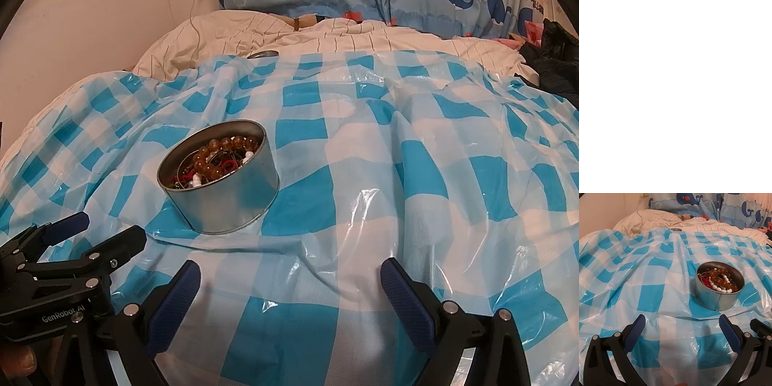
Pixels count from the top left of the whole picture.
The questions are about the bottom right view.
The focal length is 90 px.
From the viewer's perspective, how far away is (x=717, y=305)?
145 mm

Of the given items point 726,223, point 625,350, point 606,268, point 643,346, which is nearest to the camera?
point 625,350

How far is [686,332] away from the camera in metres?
0.132

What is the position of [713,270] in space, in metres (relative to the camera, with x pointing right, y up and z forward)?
(0.078, 0.038, 0.172)

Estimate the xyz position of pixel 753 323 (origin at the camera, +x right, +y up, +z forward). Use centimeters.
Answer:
(11.3, -5.0, 9.1)

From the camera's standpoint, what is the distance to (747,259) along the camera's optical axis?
0.231 meters

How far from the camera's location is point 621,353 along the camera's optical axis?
4.5cm

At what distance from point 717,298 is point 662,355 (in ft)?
0.396

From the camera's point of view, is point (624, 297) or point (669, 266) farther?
point (669, 266)

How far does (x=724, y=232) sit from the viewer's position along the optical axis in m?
0.516

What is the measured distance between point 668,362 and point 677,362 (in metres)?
0.012

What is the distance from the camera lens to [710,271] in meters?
0.190

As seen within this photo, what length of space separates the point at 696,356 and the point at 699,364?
13mm

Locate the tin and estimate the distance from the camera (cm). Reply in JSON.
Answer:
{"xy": [719, 295], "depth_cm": 12.6}

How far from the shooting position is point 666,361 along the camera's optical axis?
9.5 centimetres

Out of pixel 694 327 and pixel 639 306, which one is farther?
pixel 639 306

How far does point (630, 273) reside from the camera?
208 millimetres

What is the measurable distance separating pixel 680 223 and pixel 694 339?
31.98 inches
